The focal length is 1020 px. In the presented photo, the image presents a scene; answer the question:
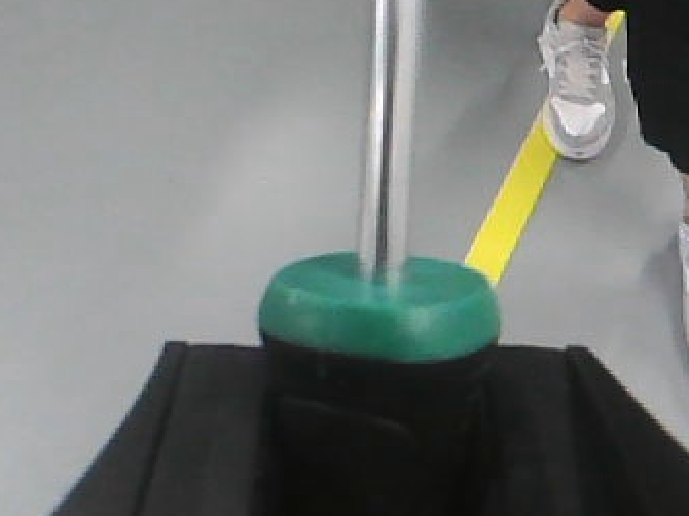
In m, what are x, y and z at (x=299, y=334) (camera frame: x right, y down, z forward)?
(-0.005, 0.008, 0.107)

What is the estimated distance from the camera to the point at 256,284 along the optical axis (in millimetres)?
1435

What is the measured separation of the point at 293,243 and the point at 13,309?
38.8cm

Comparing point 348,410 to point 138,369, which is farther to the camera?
point 138,369

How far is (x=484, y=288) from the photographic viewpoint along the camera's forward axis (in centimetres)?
11.2

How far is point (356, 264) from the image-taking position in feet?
0.383

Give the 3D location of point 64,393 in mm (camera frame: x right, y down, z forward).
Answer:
(-357, 171, 1355)

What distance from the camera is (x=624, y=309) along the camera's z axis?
4.564 feet

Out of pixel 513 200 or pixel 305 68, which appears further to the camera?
pixel 305 68

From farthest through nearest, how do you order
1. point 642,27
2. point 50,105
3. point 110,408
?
point 50,105 > point 110,408 > point 642,27

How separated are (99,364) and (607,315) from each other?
678mm

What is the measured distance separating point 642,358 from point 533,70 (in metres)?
0.547

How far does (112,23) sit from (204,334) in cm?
66.2

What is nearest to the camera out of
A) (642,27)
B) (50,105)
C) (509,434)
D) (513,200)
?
(509,434)

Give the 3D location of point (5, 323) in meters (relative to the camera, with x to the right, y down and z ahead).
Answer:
(-0.455, 0.086, 1.415)

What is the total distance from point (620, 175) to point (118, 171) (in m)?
0.761

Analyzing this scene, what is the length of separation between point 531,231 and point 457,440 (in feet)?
4.556

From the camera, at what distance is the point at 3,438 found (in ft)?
4.347

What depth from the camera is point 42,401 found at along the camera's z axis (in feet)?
4.431

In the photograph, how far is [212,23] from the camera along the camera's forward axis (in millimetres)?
1753

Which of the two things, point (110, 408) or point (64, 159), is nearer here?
point (110, 408)

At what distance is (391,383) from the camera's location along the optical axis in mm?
104

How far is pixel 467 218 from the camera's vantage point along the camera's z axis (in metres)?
1.485
